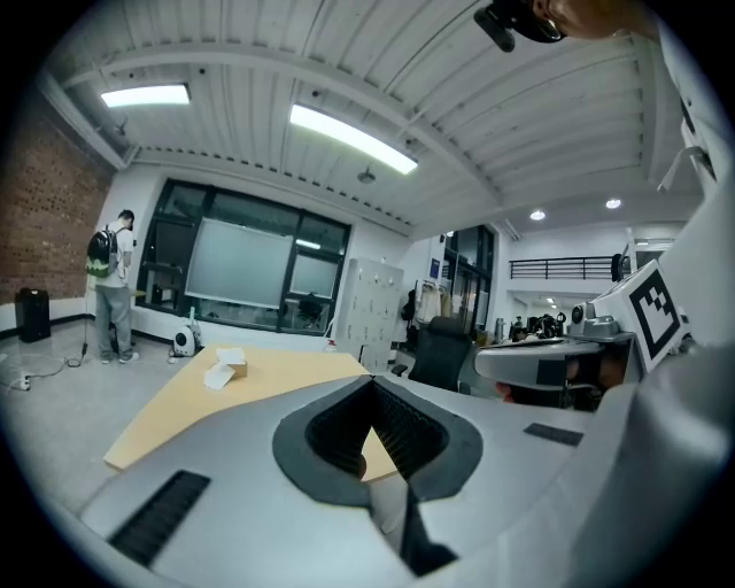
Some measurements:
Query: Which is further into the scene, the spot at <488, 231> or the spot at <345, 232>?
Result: The spot at <488, 231>
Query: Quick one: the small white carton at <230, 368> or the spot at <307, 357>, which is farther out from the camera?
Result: The spot at <307, 357>
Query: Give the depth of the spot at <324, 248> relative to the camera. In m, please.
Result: 3.08 m
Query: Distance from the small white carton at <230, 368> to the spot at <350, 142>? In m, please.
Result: 1.78 m
